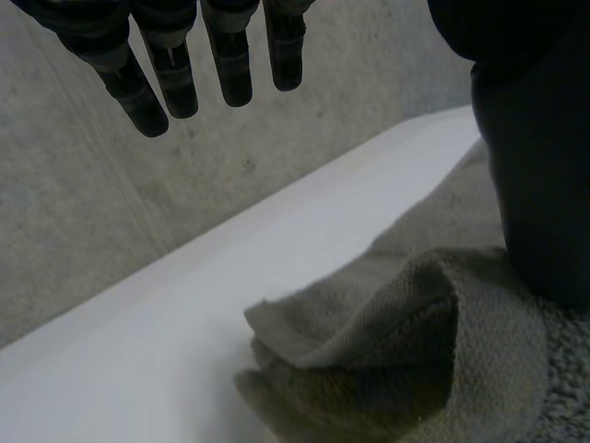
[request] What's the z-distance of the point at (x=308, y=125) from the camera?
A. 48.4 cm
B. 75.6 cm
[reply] B
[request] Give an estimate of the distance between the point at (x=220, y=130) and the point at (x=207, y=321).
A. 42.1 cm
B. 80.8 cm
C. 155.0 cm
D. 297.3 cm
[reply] A
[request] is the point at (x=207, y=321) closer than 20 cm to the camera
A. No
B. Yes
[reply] A
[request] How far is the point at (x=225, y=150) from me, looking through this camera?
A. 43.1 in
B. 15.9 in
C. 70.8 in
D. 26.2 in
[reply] D
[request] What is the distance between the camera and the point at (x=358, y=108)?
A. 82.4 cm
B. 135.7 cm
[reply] A
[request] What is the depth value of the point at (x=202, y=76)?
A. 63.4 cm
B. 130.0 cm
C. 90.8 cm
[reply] A
